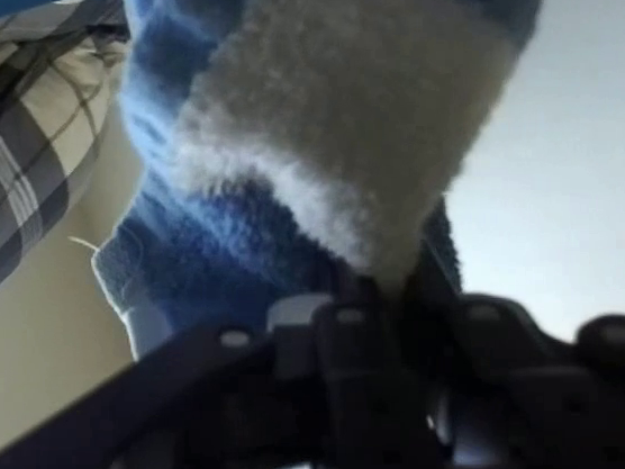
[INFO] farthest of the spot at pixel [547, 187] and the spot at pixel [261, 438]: spot at pixel [547, 187]
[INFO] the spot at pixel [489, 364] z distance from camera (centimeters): 11.7
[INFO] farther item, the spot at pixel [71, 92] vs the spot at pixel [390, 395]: spot at pixel [71, 92]
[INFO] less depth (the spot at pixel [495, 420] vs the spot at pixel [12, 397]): spot at pixel [495, 420]
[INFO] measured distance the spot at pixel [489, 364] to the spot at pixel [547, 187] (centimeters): 112.7
